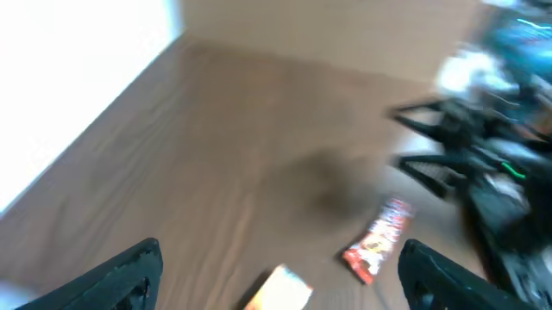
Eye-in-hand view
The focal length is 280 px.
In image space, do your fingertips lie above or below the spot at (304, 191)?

below

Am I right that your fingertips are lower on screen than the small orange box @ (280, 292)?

no

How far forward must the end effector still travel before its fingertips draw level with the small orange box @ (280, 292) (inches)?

6.5in

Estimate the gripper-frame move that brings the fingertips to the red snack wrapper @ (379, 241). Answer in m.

right: 0.161m, down: 0.246m and forward: 0.268m

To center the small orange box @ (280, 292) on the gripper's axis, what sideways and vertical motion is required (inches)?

right: 0.1in and down: 9.2in

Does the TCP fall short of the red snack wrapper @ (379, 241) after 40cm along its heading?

no

